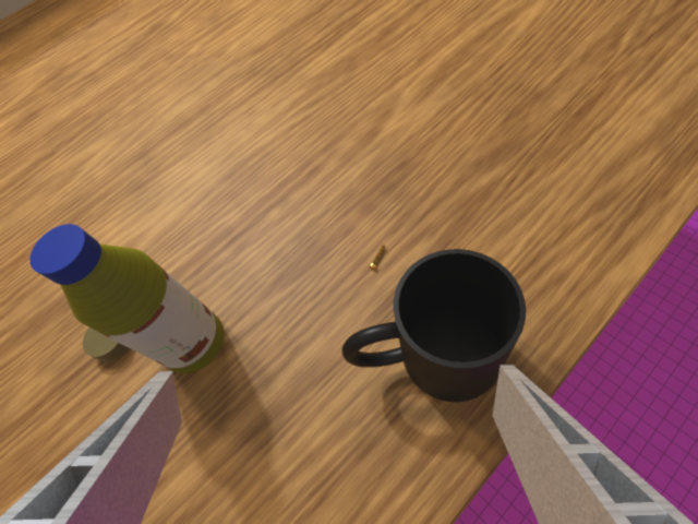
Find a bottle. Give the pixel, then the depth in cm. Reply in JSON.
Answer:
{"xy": [129, 298], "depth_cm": 24.3}

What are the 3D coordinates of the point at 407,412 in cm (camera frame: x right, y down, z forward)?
(4.0, 10.2, 29.0)

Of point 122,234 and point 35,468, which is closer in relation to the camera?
point 35,468

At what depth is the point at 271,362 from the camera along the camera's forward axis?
324 mm

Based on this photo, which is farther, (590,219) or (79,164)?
(79,164)

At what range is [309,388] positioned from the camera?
0.31 metres

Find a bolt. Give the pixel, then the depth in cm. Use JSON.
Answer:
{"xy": [377, 257], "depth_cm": 34.9}

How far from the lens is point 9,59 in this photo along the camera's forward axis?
0.62 m

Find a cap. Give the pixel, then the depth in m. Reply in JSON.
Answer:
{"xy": [103, 346], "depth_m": 0.338}

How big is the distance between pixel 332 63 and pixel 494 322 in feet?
1.17

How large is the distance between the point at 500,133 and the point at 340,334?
9.42 inches

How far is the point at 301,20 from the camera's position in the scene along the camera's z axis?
0.54m

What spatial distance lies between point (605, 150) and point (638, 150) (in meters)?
0.03

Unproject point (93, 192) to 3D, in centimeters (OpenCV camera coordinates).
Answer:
(-27.1, -7.3, 45.0)

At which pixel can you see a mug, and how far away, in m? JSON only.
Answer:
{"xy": [448, 324], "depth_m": 0.311}

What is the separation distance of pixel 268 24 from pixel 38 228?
0.37m

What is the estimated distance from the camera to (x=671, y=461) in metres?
0.96

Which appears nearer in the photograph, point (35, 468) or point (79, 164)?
point (35, 468)

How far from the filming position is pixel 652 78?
0.40m

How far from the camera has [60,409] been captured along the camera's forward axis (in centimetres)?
33.4

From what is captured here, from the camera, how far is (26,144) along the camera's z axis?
51.1 cm
